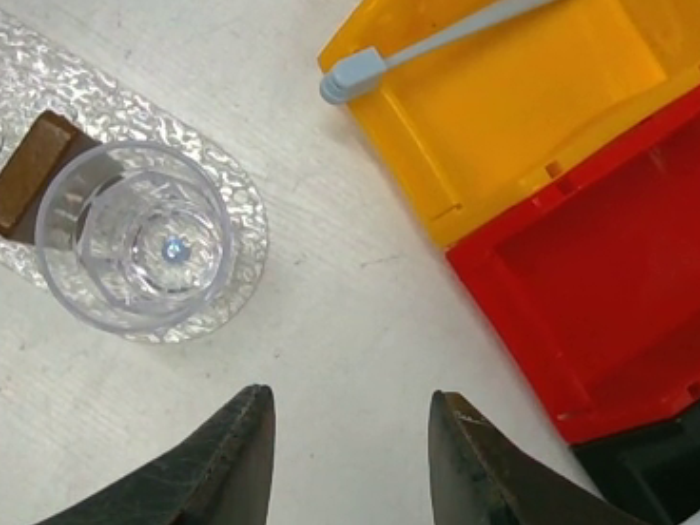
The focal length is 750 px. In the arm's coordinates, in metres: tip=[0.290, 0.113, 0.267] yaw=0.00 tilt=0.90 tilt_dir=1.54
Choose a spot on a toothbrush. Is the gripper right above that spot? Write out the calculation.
Toothbrush: at (356, 77)
Going straight down, the gripper lands at: (335, 359)
Error right in the image ≈ 0.008 m
Error up in the image ≈ 0.135 m
Image right, in the arm's axes = (cos(yaw), sin(yaw)) = (cos(0.00), sin(0.00)) = (1.000, 0.000)
Image up, in the arm's axes = (-sin(yaw), cos(yaw)) = (0.000, 1.000)
Move = error right × image right + error up × image up = 0.008 × (1.000, 0.000) + 0.135 × (0.000, 1.000) = (0.008, 0.135) m
Goal = tip + move = (0.290, 0.113) + (0.008, 0.135) = (0.298, 0.248) m
Length of the move = √(0.008² + 0.135²) = 0.135 m
Lined up (within 0.02 m)? 0.135 ≥ 0.02, so no
